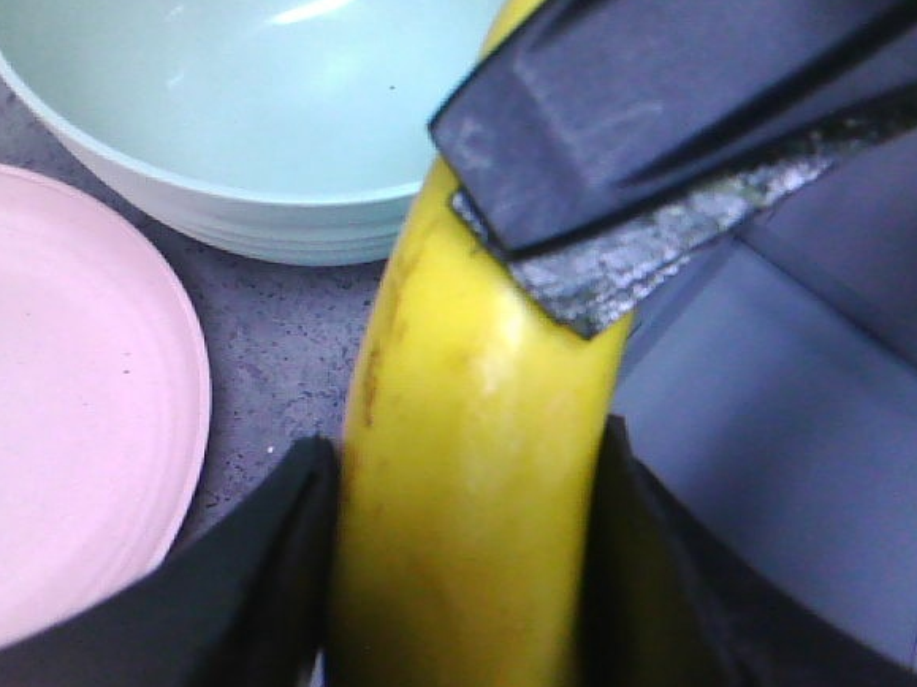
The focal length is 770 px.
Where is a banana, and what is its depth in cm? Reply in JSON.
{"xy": [480, 399], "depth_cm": 10.1}
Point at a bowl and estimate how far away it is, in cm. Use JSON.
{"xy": [255, 114], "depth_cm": 31.9}
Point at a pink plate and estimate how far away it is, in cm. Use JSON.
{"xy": [89, 391], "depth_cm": 26.6}
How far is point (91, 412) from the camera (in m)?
0.263
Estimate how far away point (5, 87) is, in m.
0.324
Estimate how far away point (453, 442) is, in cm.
10.2
